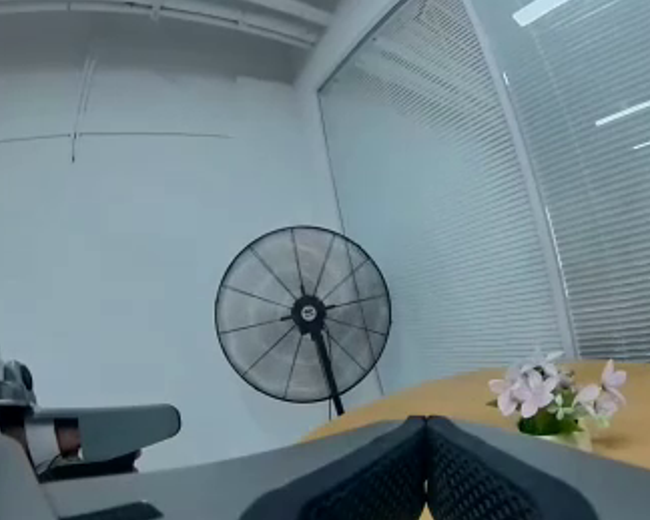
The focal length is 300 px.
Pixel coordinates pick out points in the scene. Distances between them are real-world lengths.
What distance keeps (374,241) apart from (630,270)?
1132 mm

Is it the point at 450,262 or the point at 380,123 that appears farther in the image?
the point at 380,123

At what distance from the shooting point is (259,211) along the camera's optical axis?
5.815ft

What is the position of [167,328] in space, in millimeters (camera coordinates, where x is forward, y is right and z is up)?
(1462, -769, -316)

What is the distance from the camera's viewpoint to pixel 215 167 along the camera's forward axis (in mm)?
1734

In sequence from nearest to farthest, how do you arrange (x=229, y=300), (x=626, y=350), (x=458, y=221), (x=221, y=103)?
(x=626, y=350) < (x=458, y=221) < (x=229, y=300) < (x=221, y=103)

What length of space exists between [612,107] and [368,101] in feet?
3.75

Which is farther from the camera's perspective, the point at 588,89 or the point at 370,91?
the point at 370,91

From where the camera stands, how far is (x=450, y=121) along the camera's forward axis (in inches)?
41.03

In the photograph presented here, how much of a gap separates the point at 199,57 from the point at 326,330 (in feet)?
6.26

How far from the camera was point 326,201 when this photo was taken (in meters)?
1.82

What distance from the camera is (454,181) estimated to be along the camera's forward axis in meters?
1.06

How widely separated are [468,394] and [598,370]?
35.8 centimetres

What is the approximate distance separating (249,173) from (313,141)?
450 mm

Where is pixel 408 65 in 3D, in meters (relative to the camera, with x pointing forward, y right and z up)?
(1.197, 0.323, 0.884)

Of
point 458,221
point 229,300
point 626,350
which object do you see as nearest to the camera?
point 626,350

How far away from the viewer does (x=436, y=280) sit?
118.6cm

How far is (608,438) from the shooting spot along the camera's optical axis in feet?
0.99

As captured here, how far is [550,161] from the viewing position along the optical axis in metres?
0.73

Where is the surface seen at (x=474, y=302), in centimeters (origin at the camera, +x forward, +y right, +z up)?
(103.0, 55.3, -16.2)

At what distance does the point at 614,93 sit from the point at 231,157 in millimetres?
1827

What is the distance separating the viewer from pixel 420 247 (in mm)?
1244

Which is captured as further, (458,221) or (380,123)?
(380,123)
